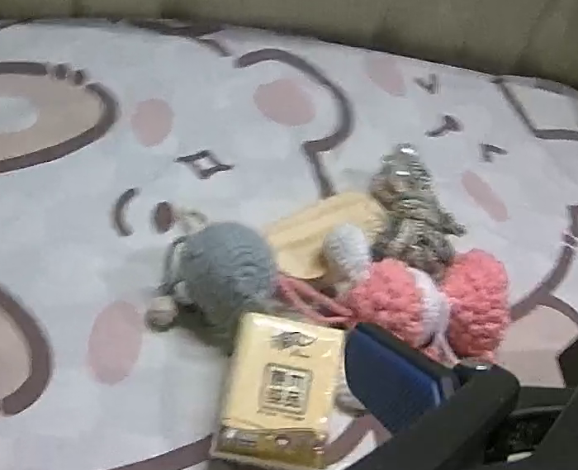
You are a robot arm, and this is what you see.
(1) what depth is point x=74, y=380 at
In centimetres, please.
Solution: Close to 29.4 centimetres.
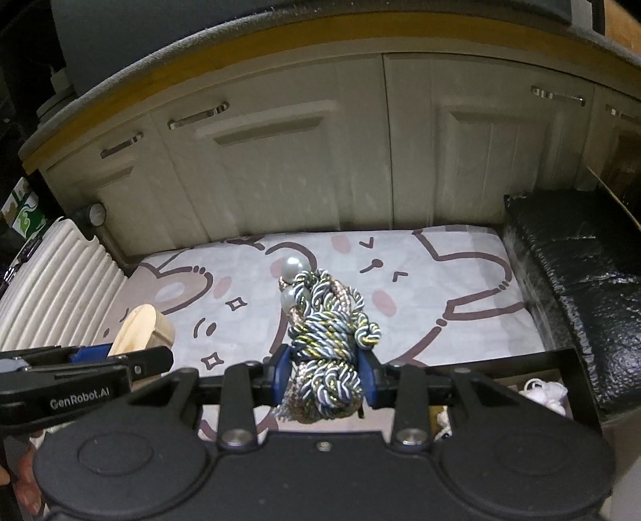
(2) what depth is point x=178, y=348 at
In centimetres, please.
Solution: Close to 40.2 centimetres.
